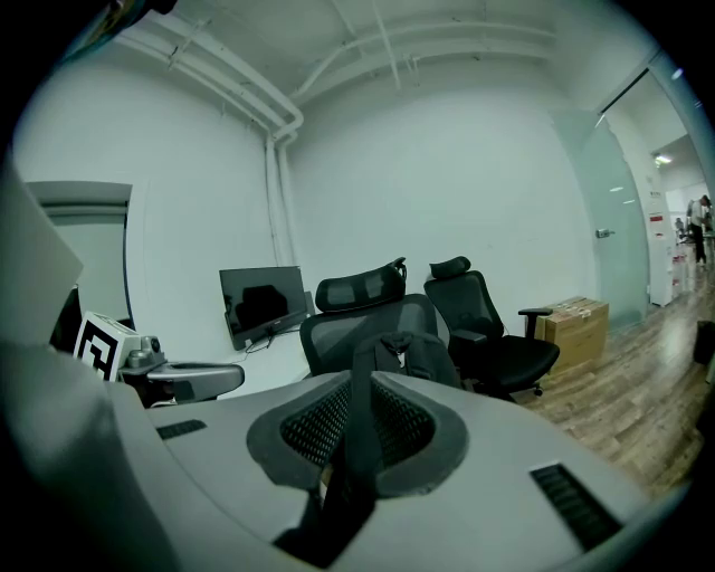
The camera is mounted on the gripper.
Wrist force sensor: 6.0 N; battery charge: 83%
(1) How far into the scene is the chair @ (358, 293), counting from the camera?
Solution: Roughly 71.9 centimeters
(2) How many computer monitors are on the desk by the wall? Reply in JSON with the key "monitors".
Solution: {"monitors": 1}
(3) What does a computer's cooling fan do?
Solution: It moves air through the computer to carry heat away from its parts.
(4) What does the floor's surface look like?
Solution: Wood-grain planks
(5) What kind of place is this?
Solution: An office room
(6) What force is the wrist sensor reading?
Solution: The wrist force sensor is reading 6.0 N.
